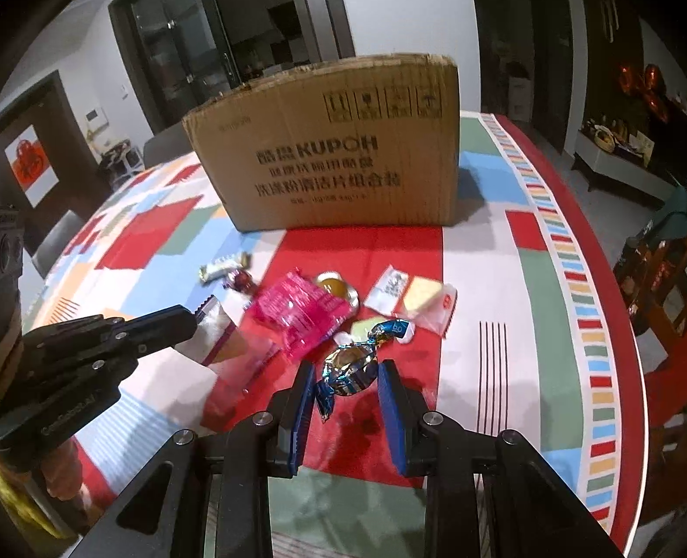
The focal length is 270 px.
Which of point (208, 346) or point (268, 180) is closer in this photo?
point (208, 346)

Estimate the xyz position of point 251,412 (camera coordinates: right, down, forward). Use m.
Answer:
(-0.062, 0.089, 0.158)

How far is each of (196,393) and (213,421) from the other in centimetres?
3.0

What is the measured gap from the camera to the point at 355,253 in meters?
0.237

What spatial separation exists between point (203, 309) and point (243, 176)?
0.456ft

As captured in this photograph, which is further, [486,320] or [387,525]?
[486,320]

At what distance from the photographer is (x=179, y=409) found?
165mm

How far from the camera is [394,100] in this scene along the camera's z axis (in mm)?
154

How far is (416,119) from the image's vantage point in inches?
6.37

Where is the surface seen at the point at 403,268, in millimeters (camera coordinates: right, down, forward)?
(48, -8, 214)

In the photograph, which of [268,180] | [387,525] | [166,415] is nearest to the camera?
[387,525]

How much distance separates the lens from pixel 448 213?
223mm

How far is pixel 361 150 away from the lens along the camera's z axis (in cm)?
19.1

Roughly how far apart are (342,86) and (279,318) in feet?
0.542

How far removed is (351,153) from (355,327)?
0.131 m

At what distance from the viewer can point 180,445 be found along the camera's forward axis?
5.8cm

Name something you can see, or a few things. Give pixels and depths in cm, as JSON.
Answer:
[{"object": "yellow cake", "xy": [413, 296], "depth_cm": 18.5}, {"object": "blue-and-gold foil candy", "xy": [349, 365], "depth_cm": 11.3}, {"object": "brown cardboard box", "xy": [338, 151], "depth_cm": 19.5}, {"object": "pink packet", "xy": [299, 313], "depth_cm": 17.2}, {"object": "thin silver-and-white wrapper", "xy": [216, 326], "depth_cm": 15.1}]

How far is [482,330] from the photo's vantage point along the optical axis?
165 mm
